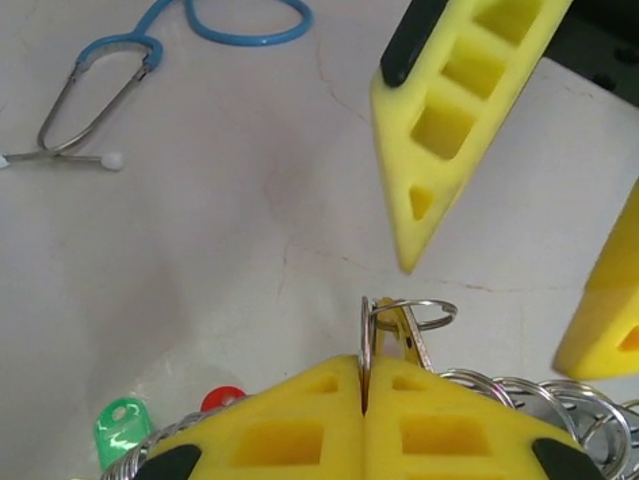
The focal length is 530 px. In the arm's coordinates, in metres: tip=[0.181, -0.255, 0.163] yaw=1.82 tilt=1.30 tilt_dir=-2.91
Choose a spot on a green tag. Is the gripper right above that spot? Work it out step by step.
Green tag: at (115, 438)
Where the gripper would land: below the image
Gap right in the image ≈ -0.096 m
Gap up in the image ≈ 0.047 m
Image right, in the arm's axes = (cos(yaw), sin(yaw)) = (cos(1.82), sin(1.82)) = (-0.247, 0.969)
Image up, in the arm's axes = (-sin(yaw), cos(yaw)) = (-0.969, -0.247)
Move = gap right * image right + gap up * image up = -0.096 * (-0.247, 0.969) + 0.047 * (-0.969, -0.247) = (-0.022, -0.105) m
Goal = tip + move = (0.181, -0.255) + (-0.022, -0.105) = (0.159, -0.360) m
Distance to move = sqrt((-0.022)^2 + (-0.105)^2) = 0.107 m
Lined up (within 0.02 m)? 0.107 >= 0.02, so no
